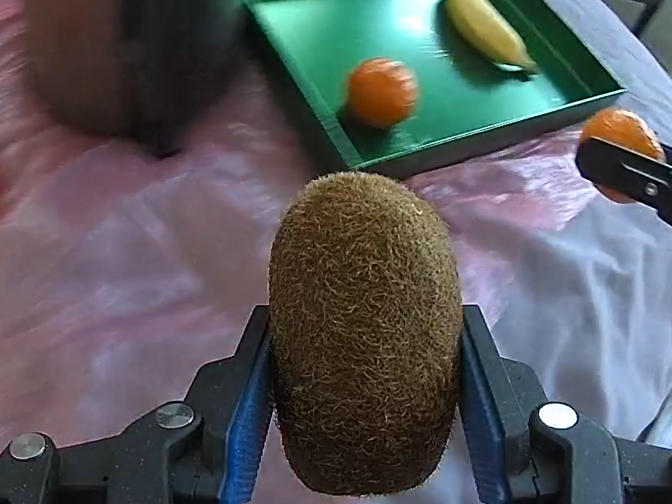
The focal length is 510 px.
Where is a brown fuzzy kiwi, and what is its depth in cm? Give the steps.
Pixel: (361, 267)
Opposite edges: (273, 333), (458, 333)
Apparent span = 458 − 273 = 185 px
Physical span ≈ 3.7 cm
Depth = focal length × physical span ÷ apparent span = 510 × 3.7 ÷ 185 = 10.2 cm
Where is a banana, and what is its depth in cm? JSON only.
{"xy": [475, 19], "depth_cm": 39.6}
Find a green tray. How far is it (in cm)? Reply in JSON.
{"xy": [333, 4], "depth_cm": 38.6}
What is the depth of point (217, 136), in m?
0.287
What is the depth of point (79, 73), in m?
0.237
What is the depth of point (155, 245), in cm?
23.1
